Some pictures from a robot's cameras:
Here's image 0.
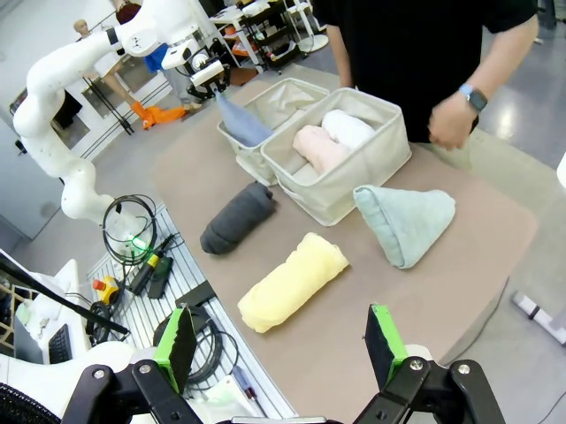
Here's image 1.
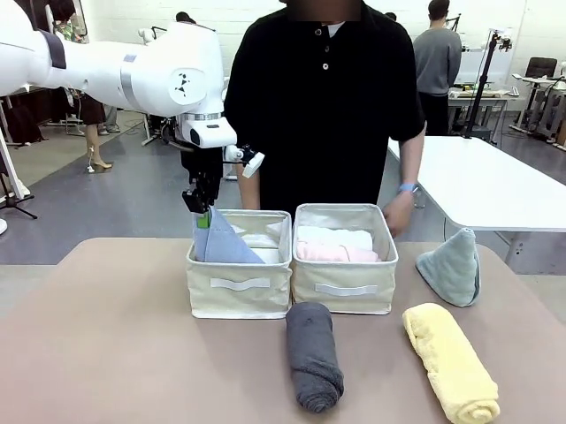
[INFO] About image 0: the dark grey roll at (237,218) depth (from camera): 74.3 cm
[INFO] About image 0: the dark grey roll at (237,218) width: 9.0 cm
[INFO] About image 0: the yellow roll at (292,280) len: 22.1 cm
